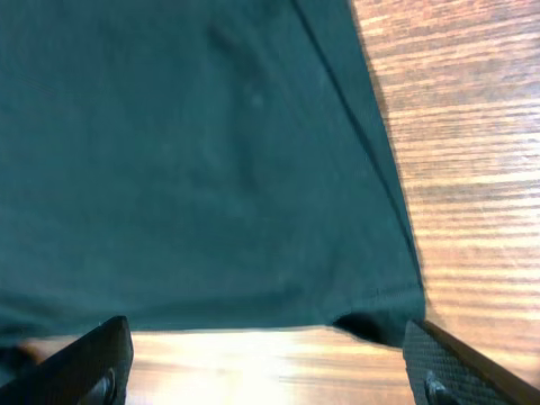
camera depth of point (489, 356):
188 mm
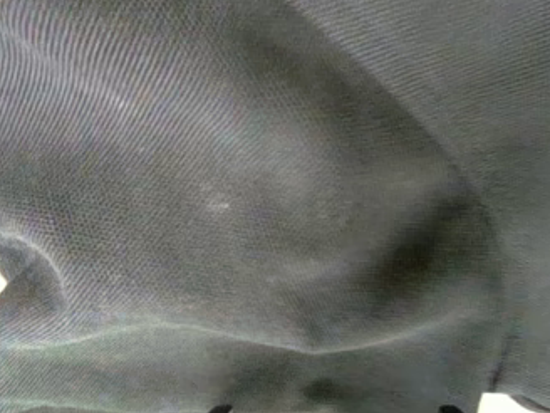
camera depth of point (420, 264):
127 mm
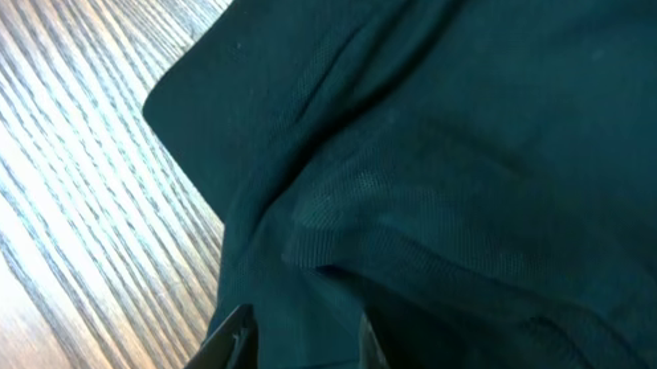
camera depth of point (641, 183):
159 mm
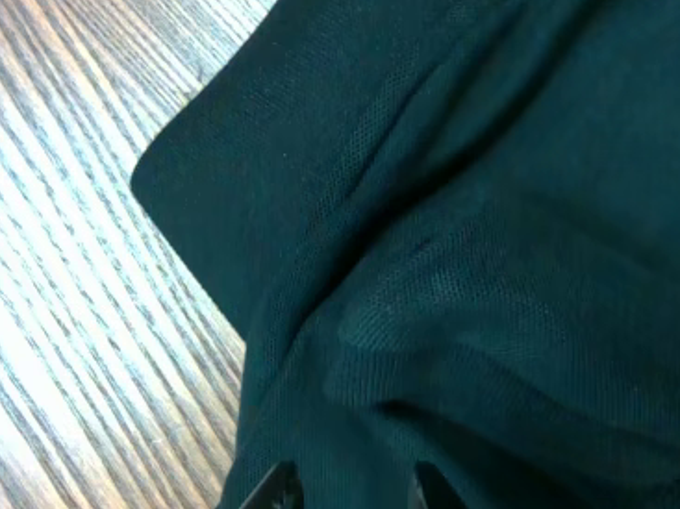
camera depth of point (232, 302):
159 mm
